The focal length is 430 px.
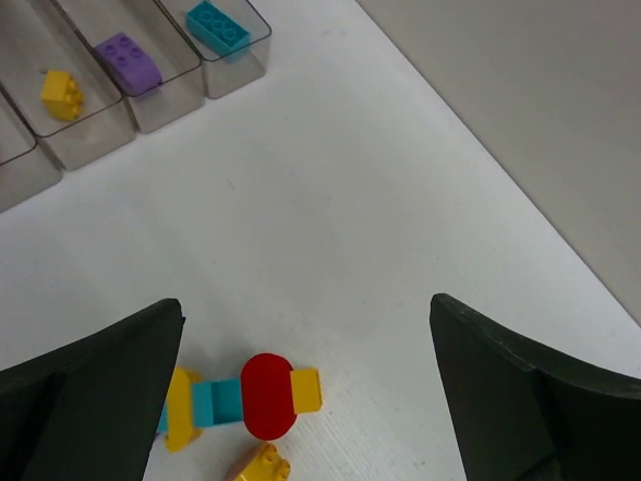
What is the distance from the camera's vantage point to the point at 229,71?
0.432 meters

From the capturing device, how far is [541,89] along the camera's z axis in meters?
0.414

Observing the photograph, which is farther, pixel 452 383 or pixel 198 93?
pixel 198 93

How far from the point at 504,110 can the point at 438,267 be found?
0.183 metres

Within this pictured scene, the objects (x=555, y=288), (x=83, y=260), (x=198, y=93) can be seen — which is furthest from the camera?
(x=555, y=288)

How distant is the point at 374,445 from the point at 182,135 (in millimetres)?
348

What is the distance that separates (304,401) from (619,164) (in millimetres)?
351

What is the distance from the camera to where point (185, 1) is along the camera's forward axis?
1.605 feet

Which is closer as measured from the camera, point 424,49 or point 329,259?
point 329,259

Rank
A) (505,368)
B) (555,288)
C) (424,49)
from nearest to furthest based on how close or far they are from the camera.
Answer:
(505,368)
(555,288)
(424,49)

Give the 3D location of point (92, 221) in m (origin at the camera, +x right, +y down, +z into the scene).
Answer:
(-0.209, -0.017, 0.392)

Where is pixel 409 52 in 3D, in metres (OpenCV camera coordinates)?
(0.107, -0.226, 0.521)

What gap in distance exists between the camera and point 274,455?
0.326 metres

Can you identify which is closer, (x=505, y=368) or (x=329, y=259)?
(x=505, y=368)

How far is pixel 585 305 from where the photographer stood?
463 mm

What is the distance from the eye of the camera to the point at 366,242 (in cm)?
43.7

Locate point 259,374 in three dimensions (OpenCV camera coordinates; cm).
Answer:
(-4.6, 10.2, 32.5)

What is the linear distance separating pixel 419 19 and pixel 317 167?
0.680 ft

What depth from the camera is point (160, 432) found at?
1.030 feet

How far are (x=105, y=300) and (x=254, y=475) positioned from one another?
0.195 metres

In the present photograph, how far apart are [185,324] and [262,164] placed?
176 millimetres

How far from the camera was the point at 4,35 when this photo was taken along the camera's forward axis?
1.420ft

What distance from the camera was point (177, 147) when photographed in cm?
43.1
